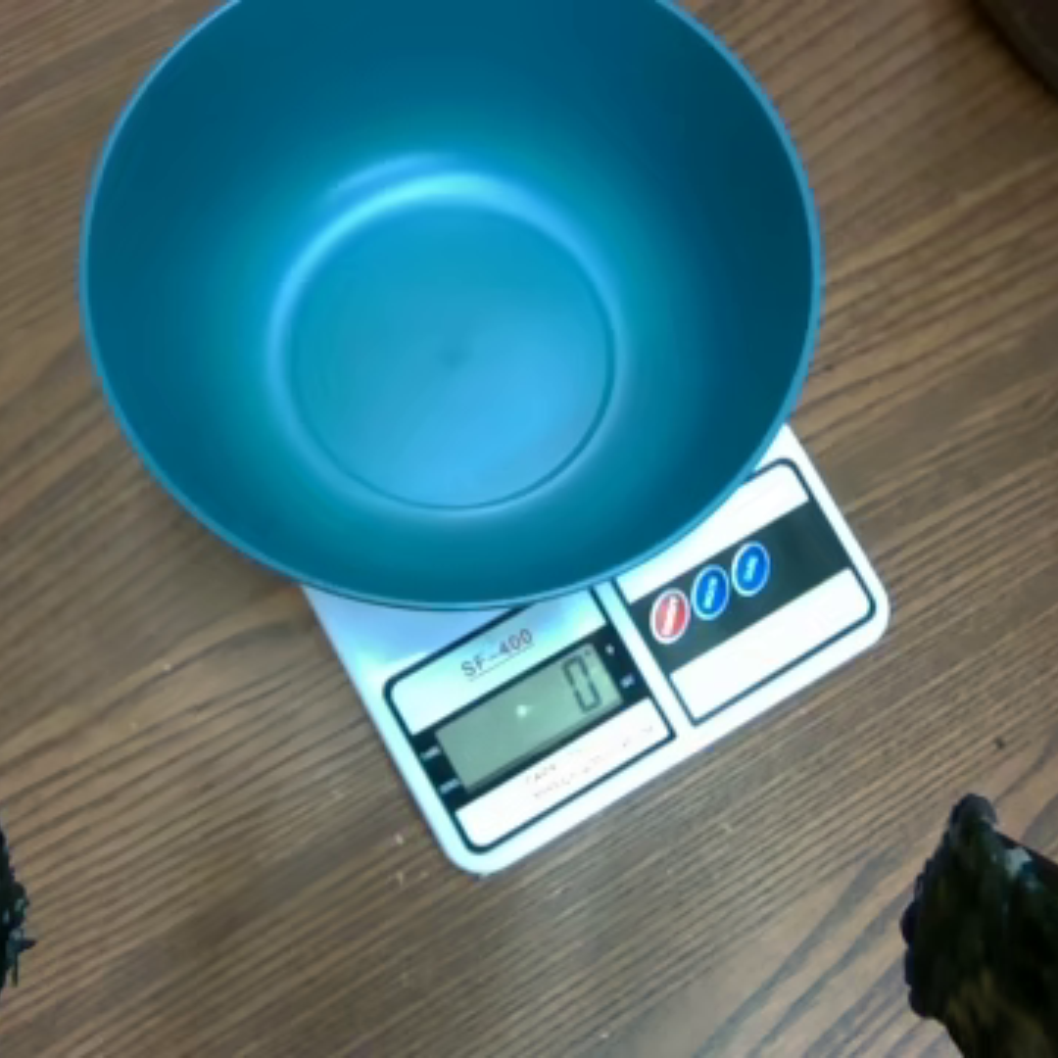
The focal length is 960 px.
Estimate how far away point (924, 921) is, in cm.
9.8
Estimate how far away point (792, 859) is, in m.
0.285
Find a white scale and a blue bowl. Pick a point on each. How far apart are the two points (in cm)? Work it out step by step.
White scale: pixel (542, 703), depth: about 27.7 cm
Blue bowl: pixel (451, 239), depth: about 29.2 cm
Difference across the image: about 14.2 cm
Depth difference = 29.2 - 27.7 = 1.5 cm
Total distance = sqrt(difference across the image^2 + depth difference^2) = sqrt(14.2^2 + 1.5^2) = 14.3 cm
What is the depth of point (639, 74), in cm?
24.8
